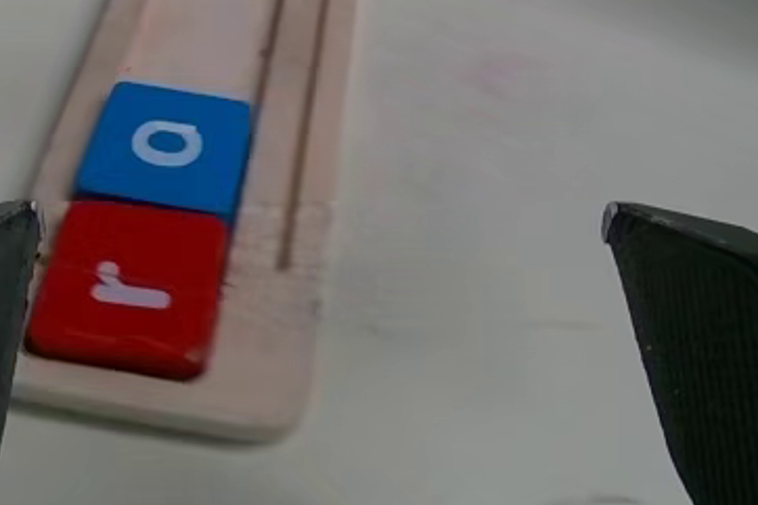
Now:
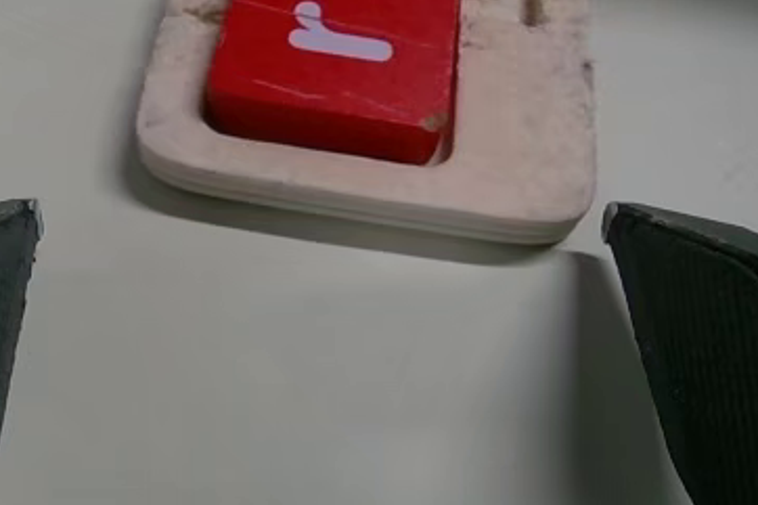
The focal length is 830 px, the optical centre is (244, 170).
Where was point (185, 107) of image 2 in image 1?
hidden
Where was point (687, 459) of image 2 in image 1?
on the gripper
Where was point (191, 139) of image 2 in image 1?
hidden
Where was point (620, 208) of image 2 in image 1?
on the gripper
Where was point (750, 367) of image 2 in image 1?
on the gripper
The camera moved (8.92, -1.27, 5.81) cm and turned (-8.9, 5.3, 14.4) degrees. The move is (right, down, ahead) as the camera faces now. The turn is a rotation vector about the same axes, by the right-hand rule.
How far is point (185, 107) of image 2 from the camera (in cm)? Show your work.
Match in image 1: hidden, so can't triangulate
Depth by eye ≈ 11.1 cm
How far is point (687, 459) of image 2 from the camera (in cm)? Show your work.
Match in image 1: it moves with the camera, so can't triangulate
Depth by eye ≈ 8.4 cm
